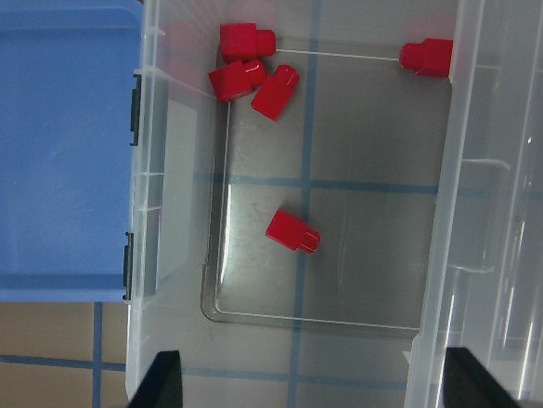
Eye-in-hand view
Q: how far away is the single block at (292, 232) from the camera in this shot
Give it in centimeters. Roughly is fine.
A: 46
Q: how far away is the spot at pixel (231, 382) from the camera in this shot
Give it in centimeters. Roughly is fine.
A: 52
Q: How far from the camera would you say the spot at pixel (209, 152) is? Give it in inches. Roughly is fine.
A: 19
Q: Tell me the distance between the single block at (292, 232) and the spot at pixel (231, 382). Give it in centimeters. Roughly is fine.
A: 21
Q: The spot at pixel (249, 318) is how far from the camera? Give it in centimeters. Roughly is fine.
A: 51
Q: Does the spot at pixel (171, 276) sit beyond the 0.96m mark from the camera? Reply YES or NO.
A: NO
